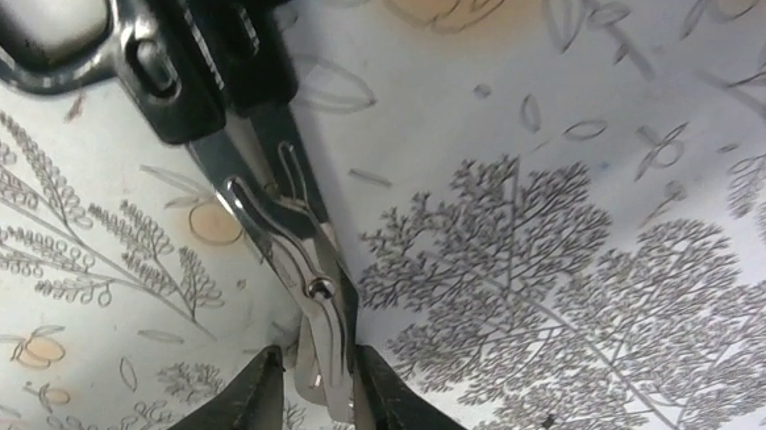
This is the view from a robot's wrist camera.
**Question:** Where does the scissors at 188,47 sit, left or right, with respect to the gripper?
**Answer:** Measured against the claw, the scissors at 188,47 lies left.

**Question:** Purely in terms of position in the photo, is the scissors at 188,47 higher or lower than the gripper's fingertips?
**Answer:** In the photo, the scissors at 188,47 appears higher than the gripper's fingertips.

